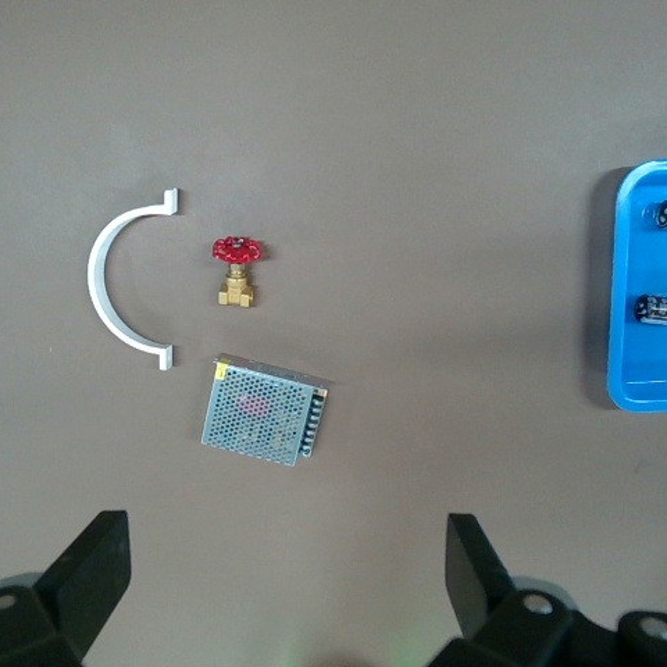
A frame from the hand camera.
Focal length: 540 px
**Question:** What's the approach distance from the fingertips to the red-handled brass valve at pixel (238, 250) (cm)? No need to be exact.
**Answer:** around 41cm

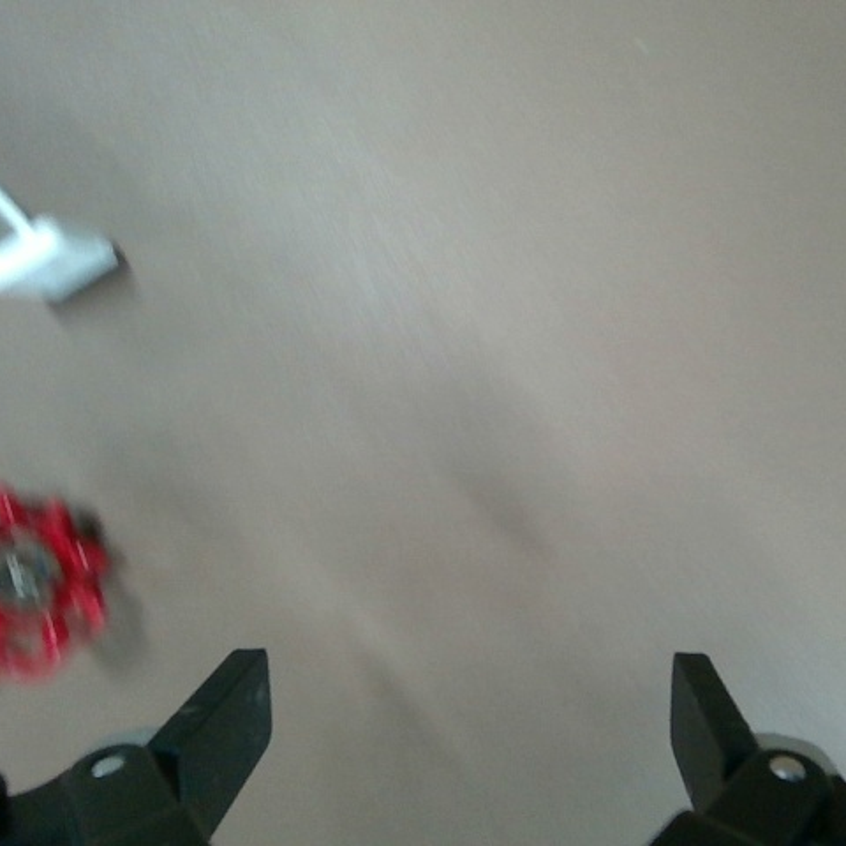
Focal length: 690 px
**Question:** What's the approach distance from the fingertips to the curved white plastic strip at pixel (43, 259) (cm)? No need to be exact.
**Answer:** around 4cm

